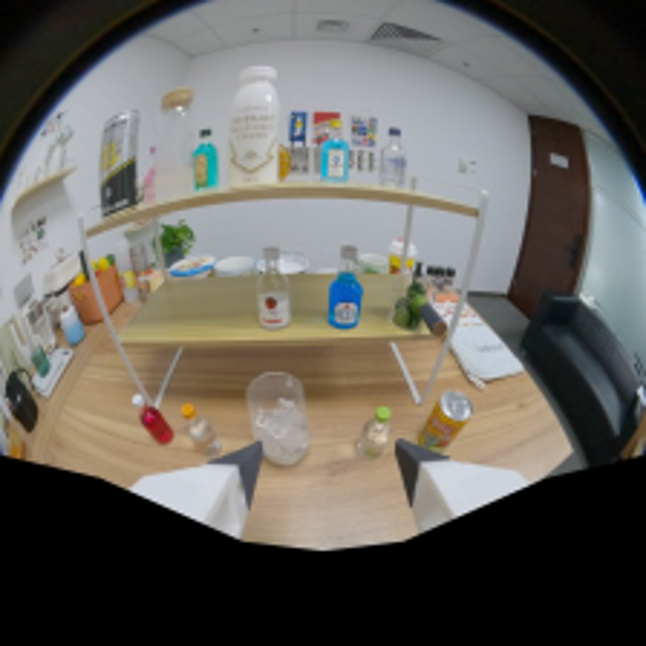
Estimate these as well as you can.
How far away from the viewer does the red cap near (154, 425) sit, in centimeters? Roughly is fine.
It's 28 cm away.
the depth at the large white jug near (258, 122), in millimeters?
About 170 mm from the camera.
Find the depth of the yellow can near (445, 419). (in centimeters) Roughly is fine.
It's 28 cm away.
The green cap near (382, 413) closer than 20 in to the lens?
yes
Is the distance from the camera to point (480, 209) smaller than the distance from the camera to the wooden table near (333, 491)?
yes
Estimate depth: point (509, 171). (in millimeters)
The camera is 1657 mm from point (509, 171).
